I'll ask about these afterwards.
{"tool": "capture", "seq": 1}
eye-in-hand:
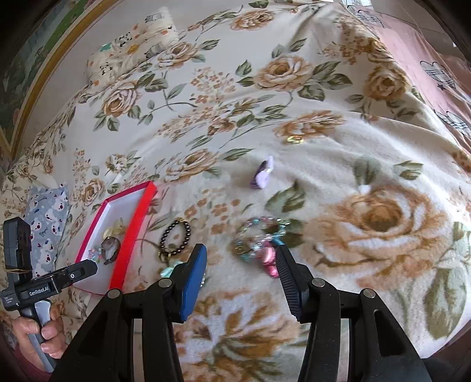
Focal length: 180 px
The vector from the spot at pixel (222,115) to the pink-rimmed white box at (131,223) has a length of 38.5 centimetres.
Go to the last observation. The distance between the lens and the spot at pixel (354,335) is 4.7 centimetres.
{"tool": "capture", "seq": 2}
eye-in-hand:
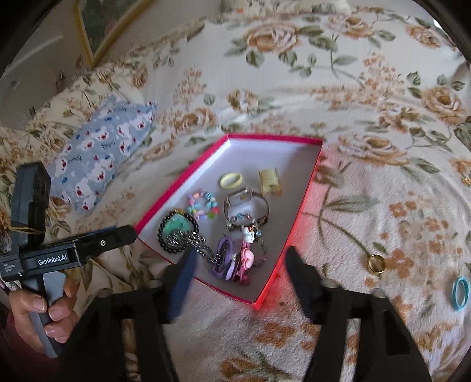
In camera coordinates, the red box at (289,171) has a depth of 27.7 centimetres.
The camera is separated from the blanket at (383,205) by 17.6 centimetres.
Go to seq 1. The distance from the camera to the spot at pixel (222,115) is 49.1 centimetres.
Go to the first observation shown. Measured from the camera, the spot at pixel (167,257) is 24.3 centimetres away.
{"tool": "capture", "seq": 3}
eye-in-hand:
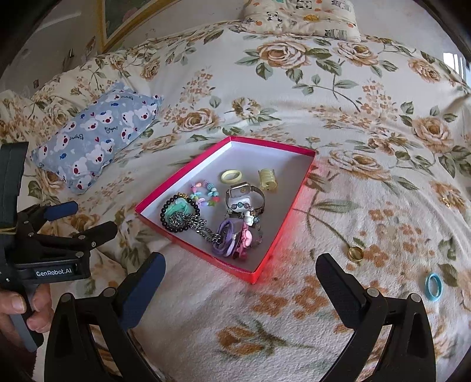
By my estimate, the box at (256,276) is 17.2 centimetres from the camera.
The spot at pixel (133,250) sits 21.8 centimetres from the camera.
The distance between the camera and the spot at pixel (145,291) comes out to 7.5 centimetres.
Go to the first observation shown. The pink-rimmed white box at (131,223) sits 30.2 centimetres from the camera.
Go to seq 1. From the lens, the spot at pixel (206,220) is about 26.1 centimetres away.
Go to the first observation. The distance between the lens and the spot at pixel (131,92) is 46.4 centimetres.
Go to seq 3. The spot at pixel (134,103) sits 57.3 centimetres from the camera.
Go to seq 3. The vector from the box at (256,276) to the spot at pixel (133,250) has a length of 17.4 centimetres.
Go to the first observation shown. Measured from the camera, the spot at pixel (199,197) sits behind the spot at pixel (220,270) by 11.1 centimetres.
